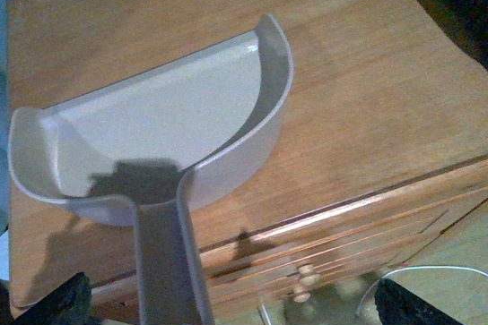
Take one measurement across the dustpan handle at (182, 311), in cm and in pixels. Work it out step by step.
Actual size ~ 3.0 cm
Endpoints: (140, 315), (210, 310)
Size in the image = sqrt((210 - 140)**2 + (315 - 310)**2) = 70 px
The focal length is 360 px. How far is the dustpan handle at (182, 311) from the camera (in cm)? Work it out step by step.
Depth = focal length * actual size / size in the image = 360 * 3.0 / 70 = 15.4 cm
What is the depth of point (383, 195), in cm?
24.3
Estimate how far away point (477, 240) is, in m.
0.670
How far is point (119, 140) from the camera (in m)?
0.309
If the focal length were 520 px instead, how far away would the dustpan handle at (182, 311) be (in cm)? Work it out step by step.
Depth = focal length * actual size / size in the image = 520 * 3.0 / 70 = 22.3 cm
